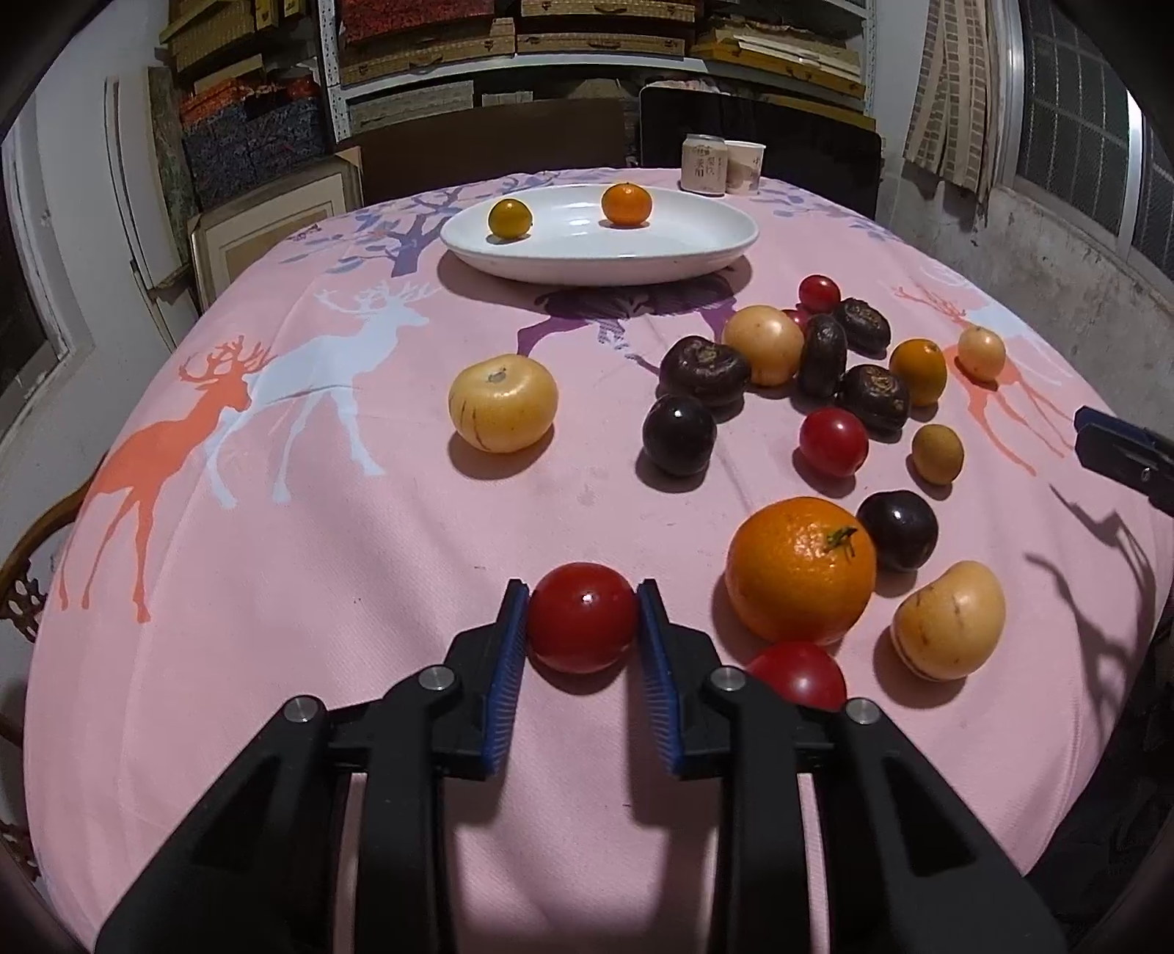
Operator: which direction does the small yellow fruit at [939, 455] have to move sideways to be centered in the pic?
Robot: Left
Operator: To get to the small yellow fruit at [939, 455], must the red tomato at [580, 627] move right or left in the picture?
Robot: Right
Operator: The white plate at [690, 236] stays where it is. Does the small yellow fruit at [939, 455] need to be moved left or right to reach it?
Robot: Left
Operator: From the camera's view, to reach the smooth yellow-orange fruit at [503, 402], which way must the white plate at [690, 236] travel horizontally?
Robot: Left
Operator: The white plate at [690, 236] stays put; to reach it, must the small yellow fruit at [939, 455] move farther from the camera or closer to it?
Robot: Farther
